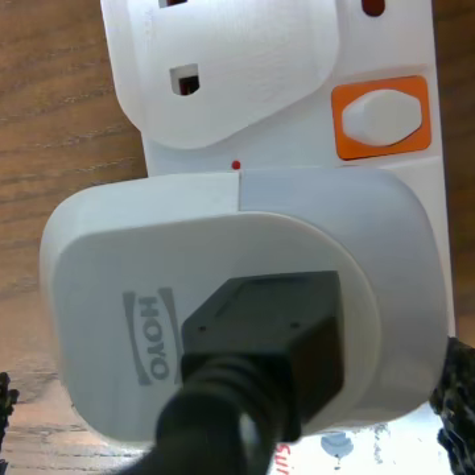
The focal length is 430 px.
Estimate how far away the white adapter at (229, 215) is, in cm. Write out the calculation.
True span ~ 8.2 cm
Edge pixels: (47, 224), (445, 205)
Apparent span = sqrt((445 - 47)**2 + (224 - 205)**2) = 398 px
Depth = focal length * true span / apparent span = 430 * 8.2 / 398 = 8.9 cm
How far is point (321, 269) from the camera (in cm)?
6.1
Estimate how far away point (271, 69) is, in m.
0.09
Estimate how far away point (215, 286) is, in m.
0.06
